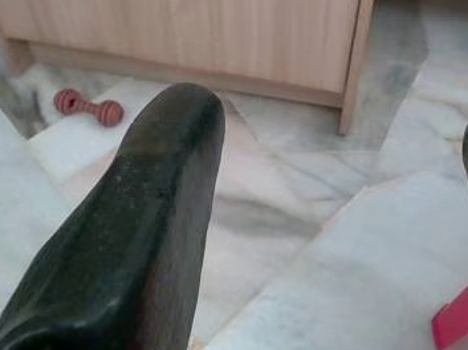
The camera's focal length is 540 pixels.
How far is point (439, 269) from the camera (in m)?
0.698
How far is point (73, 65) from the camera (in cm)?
90.4
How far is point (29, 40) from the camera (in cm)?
82.9
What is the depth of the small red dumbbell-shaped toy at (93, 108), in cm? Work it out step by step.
True size ≈ 11.1 cm
Edge pixels: (55, 98), (122, 117)
Apparent size = √((122 − 55)² + (117 − 98)²) = 70 px
Distance = focal length × true size ÷ apparent size = 540 × 11.1 ÷ 70 = 85.6 cm
